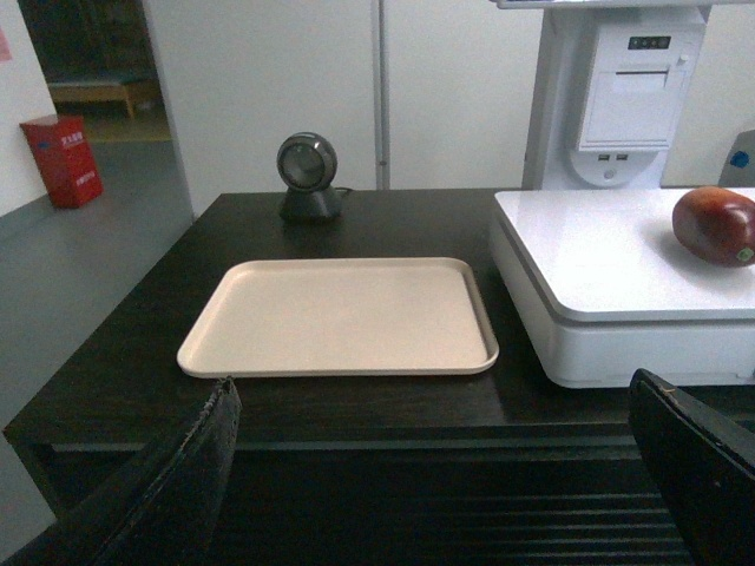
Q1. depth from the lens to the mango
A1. 38.7 cm.

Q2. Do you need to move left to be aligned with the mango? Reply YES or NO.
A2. NO.

